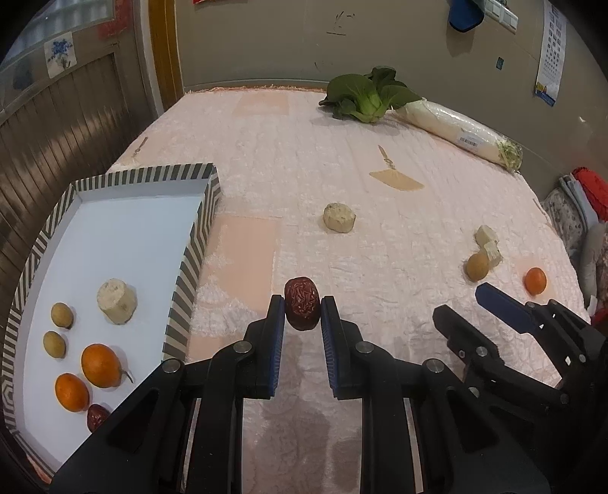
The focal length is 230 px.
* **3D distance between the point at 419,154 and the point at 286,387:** 36.7 centimetres
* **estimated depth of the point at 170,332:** 11.6 centimetres
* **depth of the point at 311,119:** 35.1 centimetres
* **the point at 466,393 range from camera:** 4.8 centimetres
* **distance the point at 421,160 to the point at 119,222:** 41.7 centimetres
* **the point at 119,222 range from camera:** 19.8 centimetres
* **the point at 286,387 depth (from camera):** 13.4 centimetres
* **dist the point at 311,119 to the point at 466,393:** 40.1 centimetres
